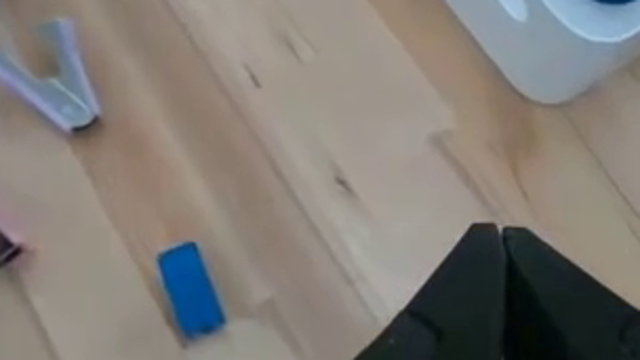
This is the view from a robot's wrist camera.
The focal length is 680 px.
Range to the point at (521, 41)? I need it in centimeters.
The point at (521, 41) sits about 33.7 cm away.

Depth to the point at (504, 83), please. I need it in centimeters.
I'd say 37.5 cm.

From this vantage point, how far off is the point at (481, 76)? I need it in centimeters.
The camera is 37.6 cm from the point at (481, 76).

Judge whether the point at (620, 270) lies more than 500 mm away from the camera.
no

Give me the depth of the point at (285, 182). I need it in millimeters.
It's about 351 mm away.

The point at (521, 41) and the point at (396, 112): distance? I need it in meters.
Roughly 0.076 m.

